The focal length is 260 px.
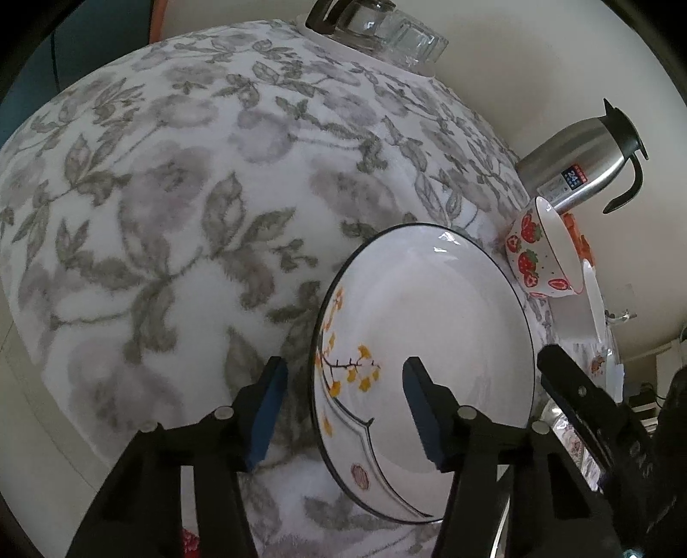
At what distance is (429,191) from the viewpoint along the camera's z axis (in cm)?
21.1

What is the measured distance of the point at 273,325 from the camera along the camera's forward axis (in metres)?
0.128

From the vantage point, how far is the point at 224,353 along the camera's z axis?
0.376 ft

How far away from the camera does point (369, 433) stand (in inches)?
5.13

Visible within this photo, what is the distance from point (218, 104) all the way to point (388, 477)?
28.9 cm

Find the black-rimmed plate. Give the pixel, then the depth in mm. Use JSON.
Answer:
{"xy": [429, 309], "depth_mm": 171}

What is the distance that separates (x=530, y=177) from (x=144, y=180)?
51.5 cm

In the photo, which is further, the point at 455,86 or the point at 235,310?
the point at 455,86

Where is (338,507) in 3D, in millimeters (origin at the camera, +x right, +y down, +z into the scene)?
(-2, 116, 110)

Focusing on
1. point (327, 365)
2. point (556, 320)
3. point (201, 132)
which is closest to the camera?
point (327, 365)

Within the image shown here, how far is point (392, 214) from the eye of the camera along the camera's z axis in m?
0.183

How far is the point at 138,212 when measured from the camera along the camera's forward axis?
0.368ft

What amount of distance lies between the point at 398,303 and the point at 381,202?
76mm

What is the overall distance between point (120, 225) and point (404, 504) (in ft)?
0.722

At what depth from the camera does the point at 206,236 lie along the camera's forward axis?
4.97 inches

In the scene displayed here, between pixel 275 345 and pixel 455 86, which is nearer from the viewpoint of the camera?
pixel 275 345

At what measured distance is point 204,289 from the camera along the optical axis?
119mm

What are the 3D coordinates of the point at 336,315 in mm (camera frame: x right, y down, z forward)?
(-3, 9, 125)
